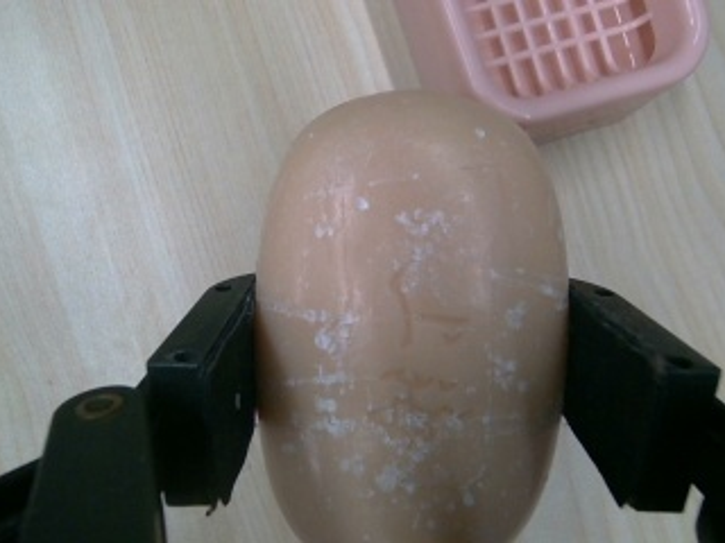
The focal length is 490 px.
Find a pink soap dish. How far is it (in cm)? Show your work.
Pixel: (567, 62)
Edge pixels: (418, 70), (692, 70)
Size in the image = 692 − 418 = 274 px
Actual size ≈ 8.6 cm
Distance = focal length × actual size ÷ size in the image = 490 × 8.6 ÷ 274 = 15.4 cm
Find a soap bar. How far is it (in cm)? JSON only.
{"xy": [413, 292], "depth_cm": 7.3}
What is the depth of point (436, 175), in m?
0.074
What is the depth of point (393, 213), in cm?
7.3
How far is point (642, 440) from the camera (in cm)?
6.9
